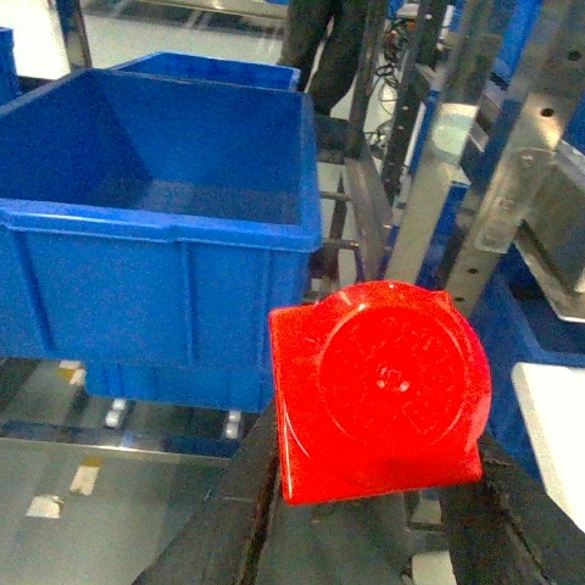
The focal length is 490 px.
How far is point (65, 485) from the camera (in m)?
1.032
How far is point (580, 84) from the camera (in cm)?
41.3
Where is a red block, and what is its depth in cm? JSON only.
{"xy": [379, 366], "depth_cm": 7.1}
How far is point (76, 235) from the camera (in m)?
0.375
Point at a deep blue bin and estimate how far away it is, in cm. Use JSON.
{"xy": [177, 66], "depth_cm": 107.2}
